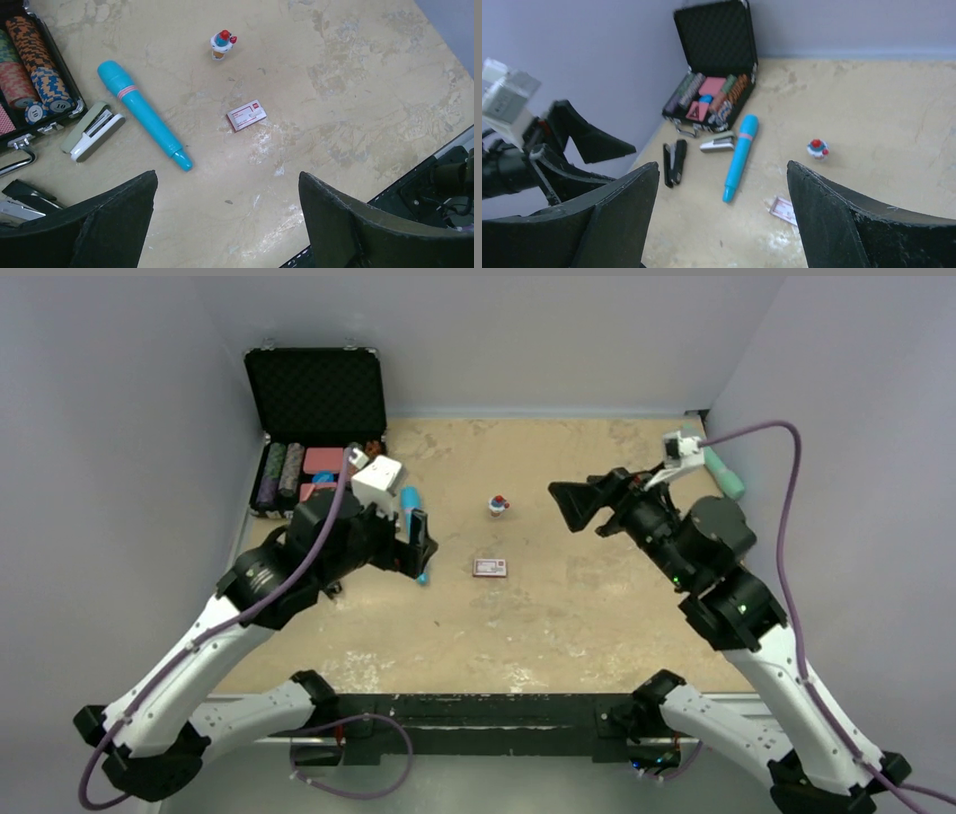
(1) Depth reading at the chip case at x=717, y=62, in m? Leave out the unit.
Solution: 0.819
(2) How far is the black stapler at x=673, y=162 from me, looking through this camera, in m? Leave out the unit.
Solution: 0.705
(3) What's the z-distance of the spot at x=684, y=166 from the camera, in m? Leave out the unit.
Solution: 0.716
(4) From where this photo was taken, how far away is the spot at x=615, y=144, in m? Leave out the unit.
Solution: 0.361
